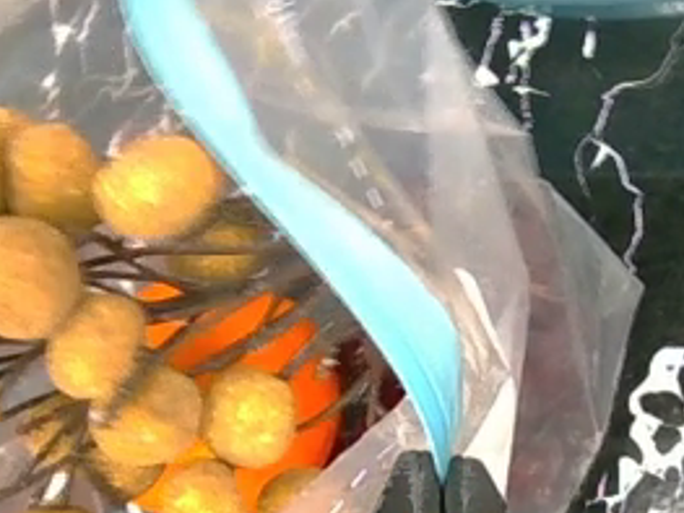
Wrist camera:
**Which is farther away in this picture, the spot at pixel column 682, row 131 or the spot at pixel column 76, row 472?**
spot at pixel column 682, row 131

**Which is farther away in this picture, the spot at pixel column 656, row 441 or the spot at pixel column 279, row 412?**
spot at pixel column 656, row 441

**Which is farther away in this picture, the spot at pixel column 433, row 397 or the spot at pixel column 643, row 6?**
spot at pixel column 643, row 6

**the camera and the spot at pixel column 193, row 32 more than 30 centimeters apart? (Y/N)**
N

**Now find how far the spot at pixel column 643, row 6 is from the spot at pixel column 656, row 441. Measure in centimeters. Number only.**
14.2

